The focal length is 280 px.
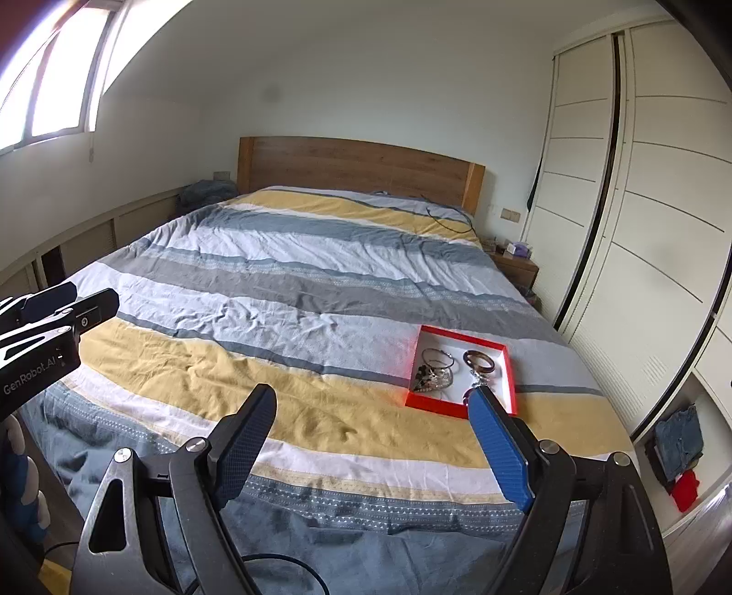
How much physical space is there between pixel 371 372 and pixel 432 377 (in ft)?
0.383

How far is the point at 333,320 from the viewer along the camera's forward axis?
645mm

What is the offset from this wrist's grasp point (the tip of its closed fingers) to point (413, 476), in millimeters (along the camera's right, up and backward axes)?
(55, -191, -211)

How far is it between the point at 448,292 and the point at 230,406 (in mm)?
700

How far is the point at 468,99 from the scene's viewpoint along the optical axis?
1555mm

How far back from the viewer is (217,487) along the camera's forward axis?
5.9 cm

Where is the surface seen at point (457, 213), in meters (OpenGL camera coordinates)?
(0.557, 0.645, -1.711)

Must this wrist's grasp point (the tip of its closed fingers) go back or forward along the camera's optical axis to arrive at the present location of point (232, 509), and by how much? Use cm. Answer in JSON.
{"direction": "forward", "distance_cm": 11.4}

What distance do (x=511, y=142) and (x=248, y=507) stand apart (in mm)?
2413

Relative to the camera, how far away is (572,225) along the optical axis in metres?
1.402

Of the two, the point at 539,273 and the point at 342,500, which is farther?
the point at 539,273

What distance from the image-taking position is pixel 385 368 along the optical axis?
53.5 centimetres

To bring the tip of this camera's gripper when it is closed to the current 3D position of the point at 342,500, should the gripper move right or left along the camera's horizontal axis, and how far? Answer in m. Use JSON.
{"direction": "left", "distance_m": 0.038}

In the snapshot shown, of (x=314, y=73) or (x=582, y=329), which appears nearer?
(x=582, y=329)

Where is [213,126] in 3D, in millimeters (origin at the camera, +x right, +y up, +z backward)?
(-1287, 1497, -1646)

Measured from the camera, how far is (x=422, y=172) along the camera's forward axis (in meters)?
1.817

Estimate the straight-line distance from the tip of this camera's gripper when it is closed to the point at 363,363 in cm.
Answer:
41.3

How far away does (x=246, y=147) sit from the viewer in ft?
5.662

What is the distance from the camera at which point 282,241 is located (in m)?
1.065

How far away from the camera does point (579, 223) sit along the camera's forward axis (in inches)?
51.81

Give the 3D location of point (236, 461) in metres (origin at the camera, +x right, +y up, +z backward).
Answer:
(-0.043, -0.048, -0.074)

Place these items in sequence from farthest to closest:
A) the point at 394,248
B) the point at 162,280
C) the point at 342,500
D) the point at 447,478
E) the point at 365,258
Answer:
the point at 394,248 > the point at 365,258 > the point at 162,280 > the point at 447,478 > the point at 342,500

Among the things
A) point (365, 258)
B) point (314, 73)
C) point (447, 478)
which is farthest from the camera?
point (314, 73)

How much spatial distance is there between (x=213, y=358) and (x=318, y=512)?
0.337 metres

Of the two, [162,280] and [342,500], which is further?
[162,280]

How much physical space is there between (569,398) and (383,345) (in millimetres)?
442

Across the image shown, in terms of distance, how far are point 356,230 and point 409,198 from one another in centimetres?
65.2
